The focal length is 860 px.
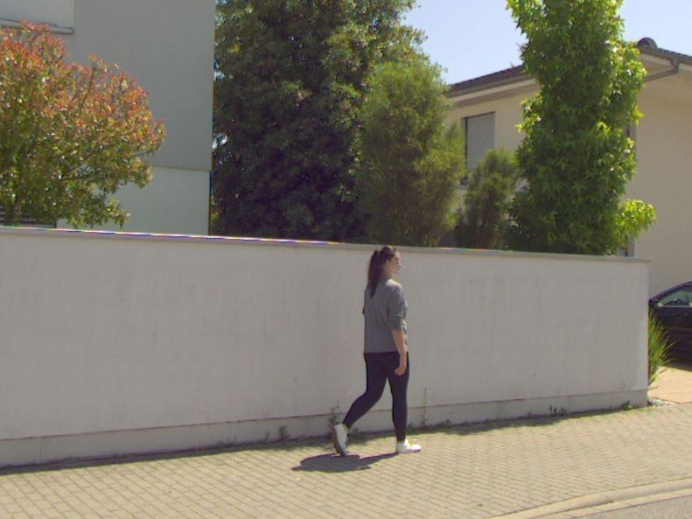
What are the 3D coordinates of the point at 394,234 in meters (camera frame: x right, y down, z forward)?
(0.50, -0.25, 9.18)

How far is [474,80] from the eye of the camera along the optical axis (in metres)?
21.0

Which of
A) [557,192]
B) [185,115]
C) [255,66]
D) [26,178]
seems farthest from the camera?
[255,66]

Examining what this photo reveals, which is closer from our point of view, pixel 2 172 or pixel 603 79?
pixel 2 172

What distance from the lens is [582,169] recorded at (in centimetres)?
1064

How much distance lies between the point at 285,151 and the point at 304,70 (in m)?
1.35

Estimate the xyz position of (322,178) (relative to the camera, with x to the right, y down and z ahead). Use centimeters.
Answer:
(-37, -114, 1261)

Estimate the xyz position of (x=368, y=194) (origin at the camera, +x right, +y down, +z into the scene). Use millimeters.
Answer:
(221, -660, 9228)

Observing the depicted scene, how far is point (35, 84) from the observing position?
7646mm

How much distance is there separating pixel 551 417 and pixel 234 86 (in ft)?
20.4

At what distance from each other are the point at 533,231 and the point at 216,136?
5412 mm

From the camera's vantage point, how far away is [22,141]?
7.65m

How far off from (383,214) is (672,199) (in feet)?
46.8

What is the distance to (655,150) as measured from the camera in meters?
21.1

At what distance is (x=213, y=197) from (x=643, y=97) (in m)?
12.1

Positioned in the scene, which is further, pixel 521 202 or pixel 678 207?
pixel 678 207

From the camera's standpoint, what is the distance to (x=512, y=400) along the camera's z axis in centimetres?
966

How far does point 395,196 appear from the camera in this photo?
9.28 metres

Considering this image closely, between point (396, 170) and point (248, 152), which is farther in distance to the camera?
point (248, 152)

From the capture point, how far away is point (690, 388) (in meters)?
12.2

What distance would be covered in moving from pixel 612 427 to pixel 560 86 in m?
4.18

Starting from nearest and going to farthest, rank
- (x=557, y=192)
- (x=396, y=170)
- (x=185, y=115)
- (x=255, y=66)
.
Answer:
(x=396, y=170) → (x=557, y=192) → (x=185, y=115) → (x=255, y=66)

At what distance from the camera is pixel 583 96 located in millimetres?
10865
